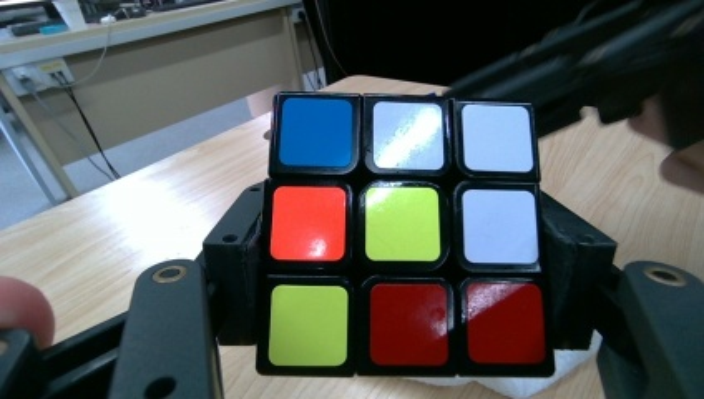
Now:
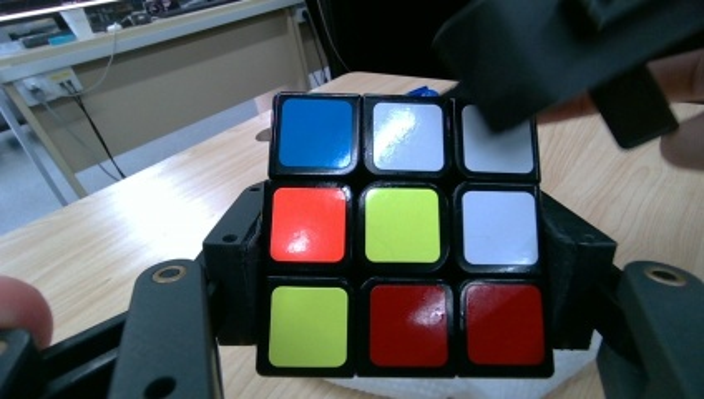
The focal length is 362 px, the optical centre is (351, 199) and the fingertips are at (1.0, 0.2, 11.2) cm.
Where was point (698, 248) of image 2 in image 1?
[688, 250]
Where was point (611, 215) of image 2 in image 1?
[611, 219]
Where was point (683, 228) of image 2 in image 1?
[675, 232]
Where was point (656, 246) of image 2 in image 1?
[652, 247]
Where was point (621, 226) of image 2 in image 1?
[620, 229]
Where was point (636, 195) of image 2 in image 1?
[632, 201]
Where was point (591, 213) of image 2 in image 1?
[592, 217]
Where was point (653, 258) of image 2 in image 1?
[651, 258]
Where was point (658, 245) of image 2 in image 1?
[654, 246]
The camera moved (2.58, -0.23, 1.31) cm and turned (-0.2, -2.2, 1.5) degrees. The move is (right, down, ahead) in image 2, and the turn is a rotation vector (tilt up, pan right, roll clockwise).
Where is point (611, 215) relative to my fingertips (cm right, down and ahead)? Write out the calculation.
Same point in image 1: (611, 219)
Lens distortion: small
With the camera's turn undone = (611, 219) rotated by (0.2, 2.2, -1.5) degrees = (633, 211)
Shift in x = 633 − 611 = 22 px
Pixels from centre = 633 − 351 = 282 px
Depth = (focal length × move right − pixels from centre × move ahead) ÷ shift = (362 × 2.58 − 282 × 1.31) ÷ 22 = (933.96 − 369.42) ÷ 22 = 564.54 ÷ 22 = 25.7 cm
Right of the camera ≈ 18.7 cm
Down from the camera ≈ 1.1 cm
Offset = (right, down, depth) − fingertips = (18.7, 1.1, 25.7) − (1.0, 0.2, 11.2) = (17.7, 0.9, 14.5) cm
Would the fingertips close on that exact spot? no
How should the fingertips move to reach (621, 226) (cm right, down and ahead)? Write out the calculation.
Same point in image 1: (620, 229)
Lens distortion: small
With the camera's turn undone = (620, 229) rotated by (0.2, 2.2, -1.5) degrees = (643, 221)
Shift in x = 643 − 621 = 22 px
Pixels from centre = 643 − 351 = 292 px
Depth = (focal length × move right − pixels from centre × move ahead) ÷ shift = (362 × 2.58 − 292 × 1.31) ÷ 22 = (933.96 − 382.52) ÷ 22 = 551.44 ÷ 22 = 25.1 cm
Right of the camera ≈ 19.0 cm
Down from the camera ≈ 1.9 cm
Offset = (right, down, depth) − fingertips = (19.0, 1.9, 25.1) − (1.0, 0.2, 11.2) = (18.0, 1.7, 13.9) cm
Would the fingertips close on that exact spot? no
